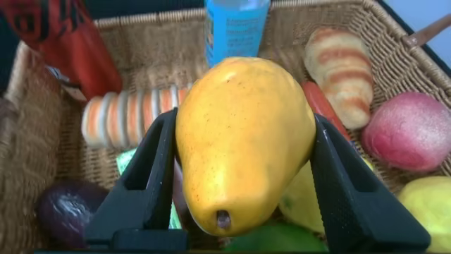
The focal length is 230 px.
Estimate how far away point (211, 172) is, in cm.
8.2
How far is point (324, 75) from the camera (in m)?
0.243
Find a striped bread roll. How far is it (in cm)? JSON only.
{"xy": [341, 67], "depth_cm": 23.5}
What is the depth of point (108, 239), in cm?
6.8
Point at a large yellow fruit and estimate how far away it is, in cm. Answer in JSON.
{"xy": [242, 141], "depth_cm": 8.5}
